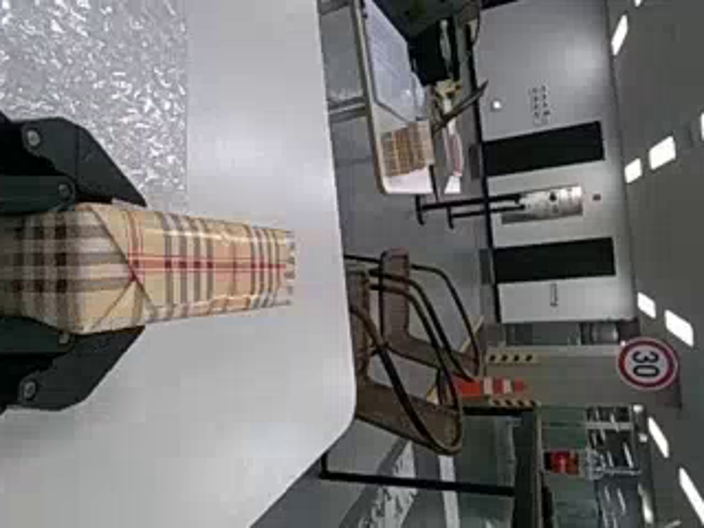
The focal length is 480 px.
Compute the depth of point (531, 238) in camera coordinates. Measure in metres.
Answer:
9.49 m
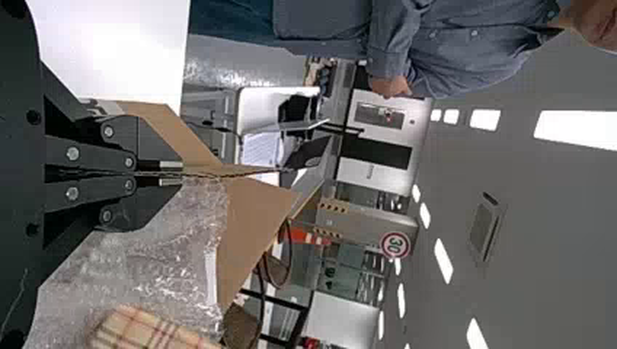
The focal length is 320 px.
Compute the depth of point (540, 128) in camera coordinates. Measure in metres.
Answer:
3.02 m
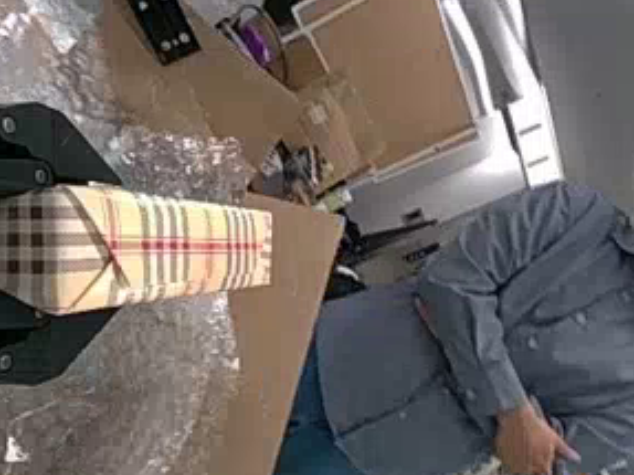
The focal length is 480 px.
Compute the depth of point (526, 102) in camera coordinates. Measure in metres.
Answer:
4.19 m
